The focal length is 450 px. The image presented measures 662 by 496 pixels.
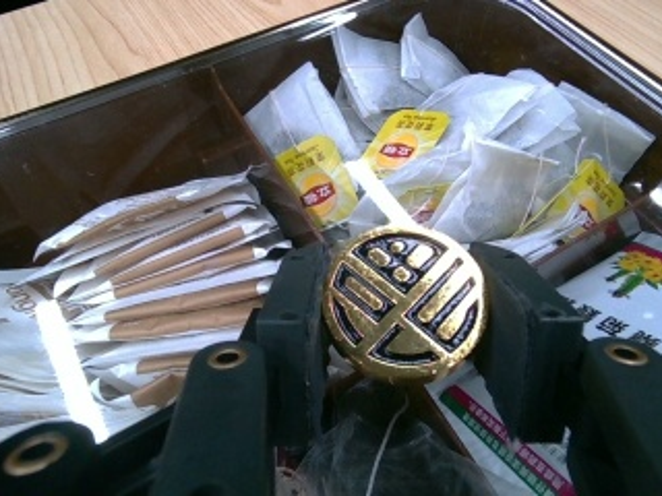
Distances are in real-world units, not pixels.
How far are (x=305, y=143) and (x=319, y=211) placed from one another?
26mm

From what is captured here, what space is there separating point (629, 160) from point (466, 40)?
88 millimetres

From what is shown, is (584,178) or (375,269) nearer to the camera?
(375,269)

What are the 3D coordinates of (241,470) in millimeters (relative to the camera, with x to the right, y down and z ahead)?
(-10, 24, 49)

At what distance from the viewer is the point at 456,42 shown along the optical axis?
200mm

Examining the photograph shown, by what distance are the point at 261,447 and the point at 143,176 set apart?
0.527 feet

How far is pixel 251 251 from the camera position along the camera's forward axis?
14.5 cm

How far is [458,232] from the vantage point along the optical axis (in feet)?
0.47

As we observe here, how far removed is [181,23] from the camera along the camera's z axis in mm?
286

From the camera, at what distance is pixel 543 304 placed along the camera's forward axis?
0.234 ft

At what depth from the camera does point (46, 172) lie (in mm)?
165

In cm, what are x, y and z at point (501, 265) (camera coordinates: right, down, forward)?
(3.4, 0.3, 8.7)

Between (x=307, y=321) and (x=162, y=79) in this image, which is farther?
(x=162, y=79)

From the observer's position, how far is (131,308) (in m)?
0.13

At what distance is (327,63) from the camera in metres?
0.18
